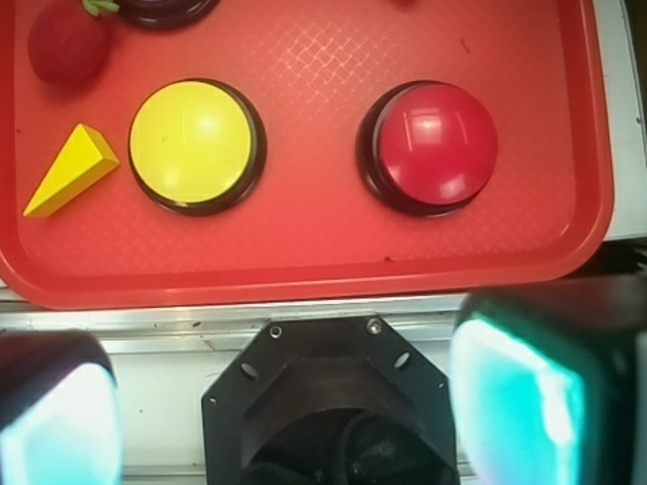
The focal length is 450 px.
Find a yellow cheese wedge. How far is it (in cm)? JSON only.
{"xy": [70, 170], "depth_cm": 27.1}
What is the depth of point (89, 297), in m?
0.276
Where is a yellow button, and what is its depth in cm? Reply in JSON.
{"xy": [195, 142], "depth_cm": 26.1}
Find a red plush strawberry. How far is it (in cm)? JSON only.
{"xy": [69, 42], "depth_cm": 27.2}
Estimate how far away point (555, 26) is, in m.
0.300
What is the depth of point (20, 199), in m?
0.288
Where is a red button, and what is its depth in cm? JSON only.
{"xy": [431, 147], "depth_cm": 25.8}
